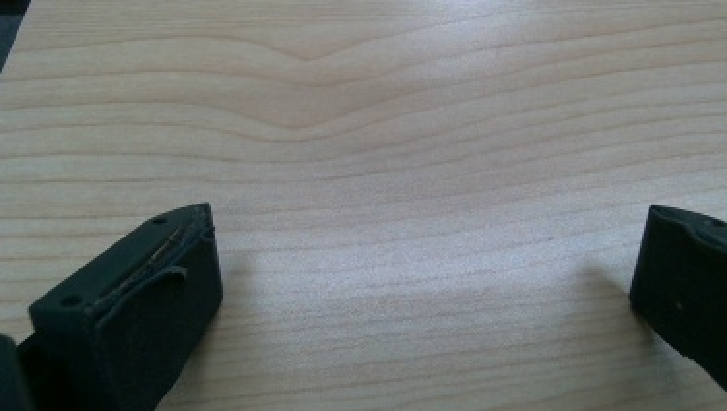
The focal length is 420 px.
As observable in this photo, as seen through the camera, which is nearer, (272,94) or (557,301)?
(557,301)

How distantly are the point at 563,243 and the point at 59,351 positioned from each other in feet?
0.339

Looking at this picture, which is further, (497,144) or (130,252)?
(497,144)

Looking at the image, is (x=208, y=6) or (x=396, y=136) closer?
(x=396, y=136)

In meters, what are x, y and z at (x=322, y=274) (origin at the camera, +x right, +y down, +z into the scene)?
(-0.010, 0.017, 0.104)

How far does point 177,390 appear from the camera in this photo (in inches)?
3.69

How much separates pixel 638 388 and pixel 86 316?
0.348ft

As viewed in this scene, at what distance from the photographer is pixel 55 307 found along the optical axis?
56 mm

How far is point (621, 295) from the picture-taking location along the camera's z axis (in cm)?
9.8

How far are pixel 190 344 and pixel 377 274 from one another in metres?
0.044

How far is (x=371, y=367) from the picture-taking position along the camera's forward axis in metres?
0.094

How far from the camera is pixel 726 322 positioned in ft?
0.211

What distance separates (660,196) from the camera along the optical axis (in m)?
0.108

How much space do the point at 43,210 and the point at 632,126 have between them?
16.4 centimetres

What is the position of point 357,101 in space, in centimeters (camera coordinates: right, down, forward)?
(-0.2, -3.0, 12.2)

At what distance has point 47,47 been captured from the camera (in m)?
0.136

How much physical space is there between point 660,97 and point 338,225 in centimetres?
10.2

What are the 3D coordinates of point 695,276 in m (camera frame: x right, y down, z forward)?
(0.057, 0.012, 0.069)

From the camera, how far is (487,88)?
12.3 centimetres

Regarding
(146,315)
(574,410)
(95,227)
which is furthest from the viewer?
(95,227)

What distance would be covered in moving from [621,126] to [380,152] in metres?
0.069

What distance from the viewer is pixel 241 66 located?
0.129 meters

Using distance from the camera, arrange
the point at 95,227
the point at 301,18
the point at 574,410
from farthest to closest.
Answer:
the point at 301,18
the point at 95,227
the point at 574,410
